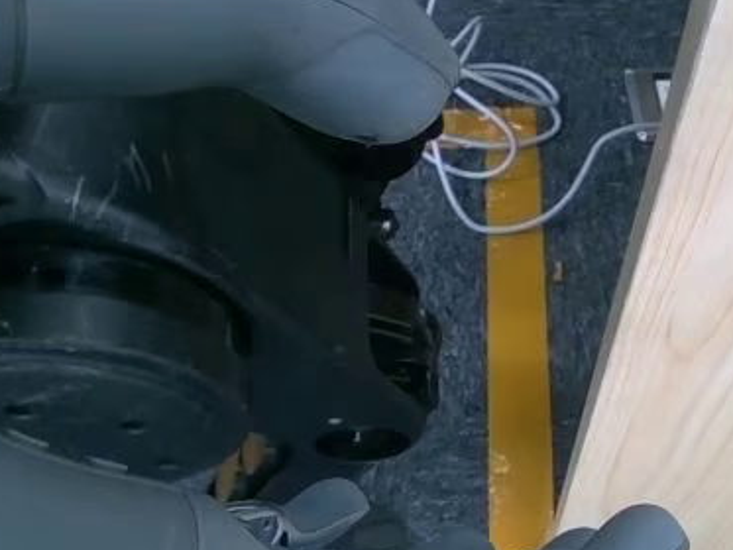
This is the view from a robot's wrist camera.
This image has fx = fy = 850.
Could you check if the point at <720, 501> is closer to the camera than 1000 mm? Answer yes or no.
Yes
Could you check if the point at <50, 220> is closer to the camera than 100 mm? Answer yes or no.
No
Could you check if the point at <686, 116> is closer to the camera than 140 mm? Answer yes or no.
No
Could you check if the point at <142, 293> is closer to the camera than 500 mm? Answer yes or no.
Yes
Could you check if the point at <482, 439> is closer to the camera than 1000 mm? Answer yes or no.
Yes
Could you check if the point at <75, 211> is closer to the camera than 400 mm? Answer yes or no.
Yes
